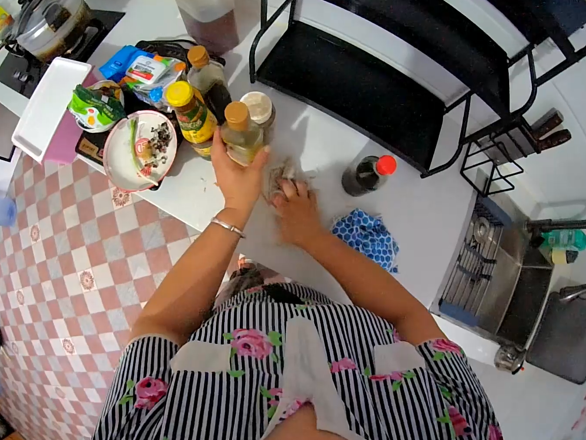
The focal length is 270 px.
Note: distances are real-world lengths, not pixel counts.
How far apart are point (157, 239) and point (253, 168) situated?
1200 mm

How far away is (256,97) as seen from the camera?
44.5cm

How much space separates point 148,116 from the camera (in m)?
0.483

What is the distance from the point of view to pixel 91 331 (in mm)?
1303

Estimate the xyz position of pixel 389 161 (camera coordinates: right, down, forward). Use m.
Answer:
(0.167, -0.097, 0.428)

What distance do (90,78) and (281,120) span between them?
1.673ft

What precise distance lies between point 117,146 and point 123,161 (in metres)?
0.041

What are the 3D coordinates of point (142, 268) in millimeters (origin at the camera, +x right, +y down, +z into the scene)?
(-860, 289, 1351)

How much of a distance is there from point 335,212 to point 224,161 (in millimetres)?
304

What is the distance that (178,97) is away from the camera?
1.038 feet

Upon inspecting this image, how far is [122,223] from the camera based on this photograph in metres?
1.330

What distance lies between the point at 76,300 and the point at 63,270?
24.5 centimetres

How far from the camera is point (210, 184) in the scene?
0.586 m

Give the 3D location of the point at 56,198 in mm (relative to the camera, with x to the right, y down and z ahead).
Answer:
(-1608, -133, 1294)

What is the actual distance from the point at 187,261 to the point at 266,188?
0.256 meters

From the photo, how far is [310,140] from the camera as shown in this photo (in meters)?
0.606

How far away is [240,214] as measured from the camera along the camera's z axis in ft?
1.379

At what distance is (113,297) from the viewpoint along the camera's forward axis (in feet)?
4.343
